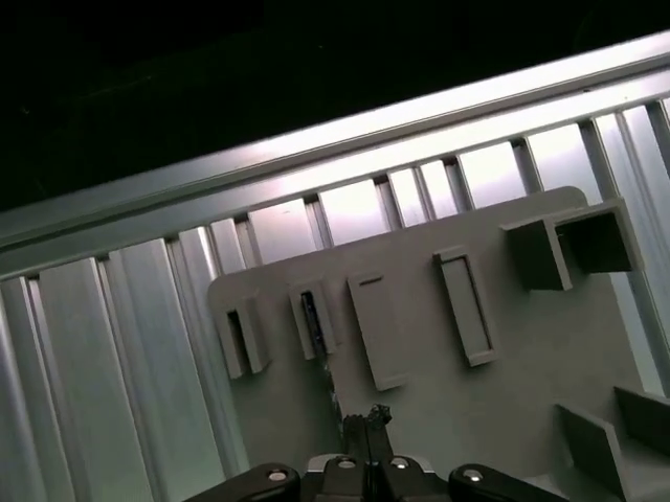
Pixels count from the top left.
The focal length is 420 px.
> Determine whether the surface at x=223, y=324 is located at a distance greater than 330 mm from the camera.
Nope
> Determine whether the surface at x=126, y=320 is located at a distance greater than 90 mm from the camera.
Yep
> Determine whether the surface at x=364, y=254 is located at a distance greater than 500 mm from the camera.
Nope
> Determine whether the surface at x=581, y=398 is located at a distance greater than 510 mm from the camera.
Nope
> Determine whether the surface at x=517, y=197 is located at a distance greater than 400 mm from the camera.
Nope
